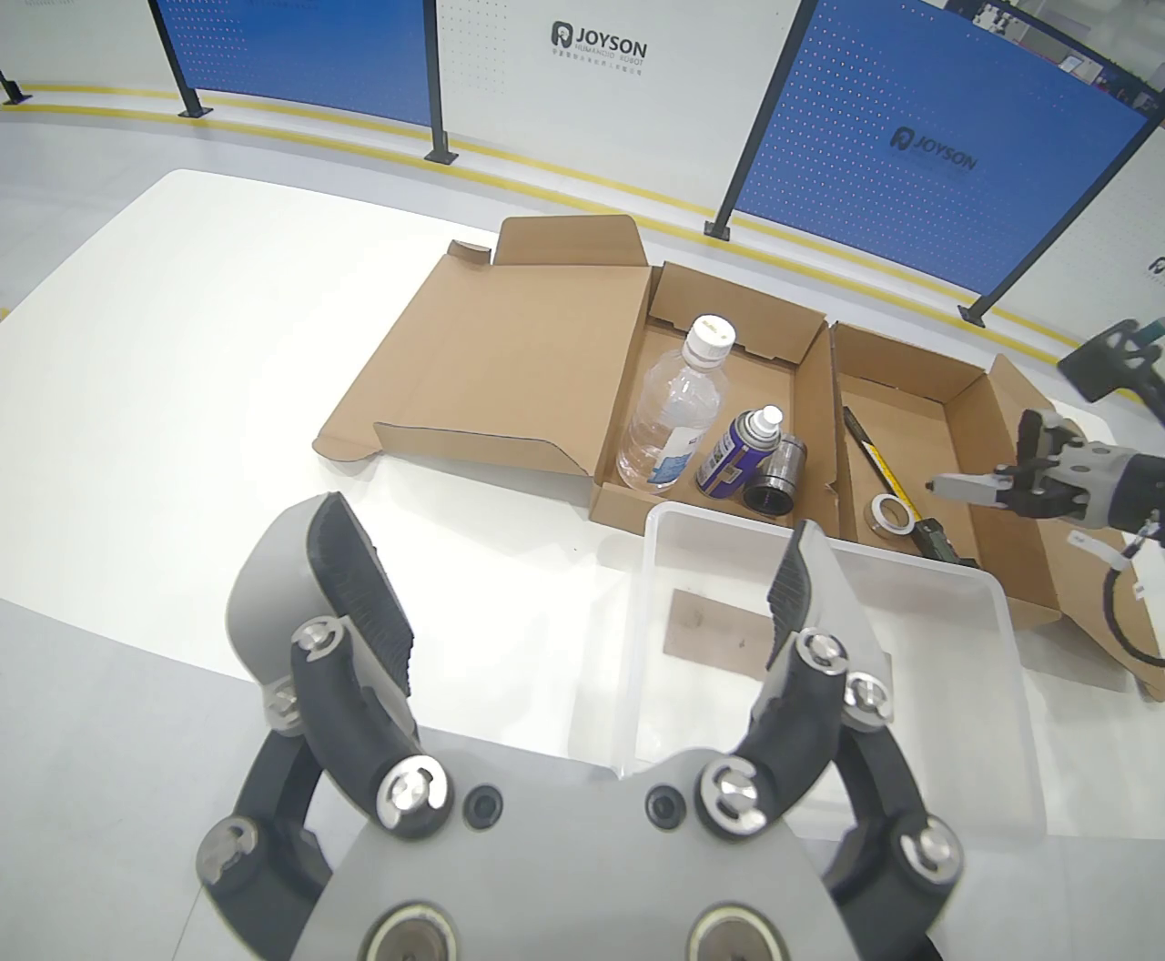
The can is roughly 0.040 m across.
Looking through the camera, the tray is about 0.307 m away.
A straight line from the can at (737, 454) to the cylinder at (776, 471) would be 0.061 m long.
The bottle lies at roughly 0.329 m from the camera.
